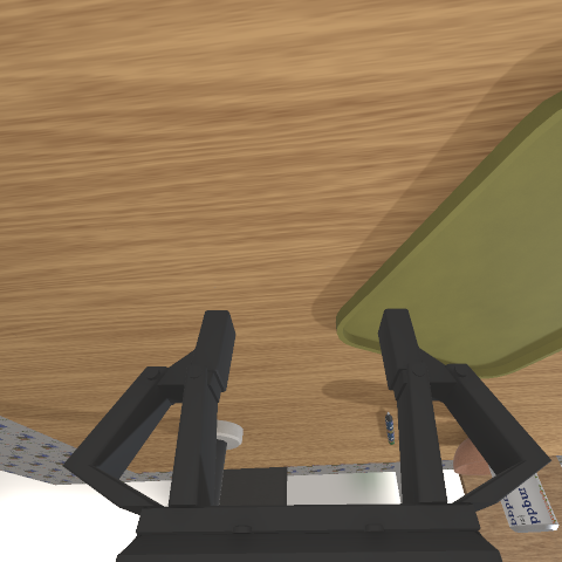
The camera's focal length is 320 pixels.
Along the gripper's pointing direction, the pen lies ahead of the fingertips by 3.2 in.
The lateral shift required before the jaws line up with the pen is 4.9 in to the right.
The approach depth from the fingertips to the tray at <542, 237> is about 3.2 in.
Between the spot at <64, 316> and the spot at <434, 404>, the end-of-arm tool is nearest to the spot at <64, 316>.
Relative to the jaws, the side-to-side position of the tray is 6.1 in to the right.
The spot at <213, 220> sits 4.0 in from the gripper's fingertips.
